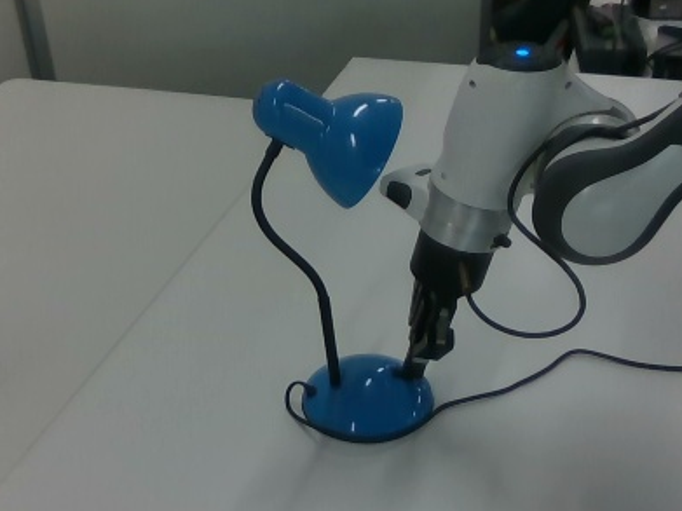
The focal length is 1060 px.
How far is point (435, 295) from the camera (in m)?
1.026
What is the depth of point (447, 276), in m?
1.001
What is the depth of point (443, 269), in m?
0.998
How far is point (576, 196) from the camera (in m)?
0.842
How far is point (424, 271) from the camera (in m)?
1.011
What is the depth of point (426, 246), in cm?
100.0
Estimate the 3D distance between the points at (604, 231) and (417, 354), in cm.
26.4
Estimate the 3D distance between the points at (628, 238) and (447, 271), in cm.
19.2
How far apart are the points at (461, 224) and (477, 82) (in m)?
0.128
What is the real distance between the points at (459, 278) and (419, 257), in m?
0.044
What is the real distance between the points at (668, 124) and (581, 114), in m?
0.108
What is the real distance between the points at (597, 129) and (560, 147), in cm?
3.3
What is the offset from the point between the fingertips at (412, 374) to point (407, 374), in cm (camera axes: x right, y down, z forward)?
-0.7, 0.0, -1.1
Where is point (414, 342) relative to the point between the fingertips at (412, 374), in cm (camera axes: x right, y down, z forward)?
-0.3, -3.3, -4.3
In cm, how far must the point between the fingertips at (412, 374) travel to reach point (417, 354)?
6.8
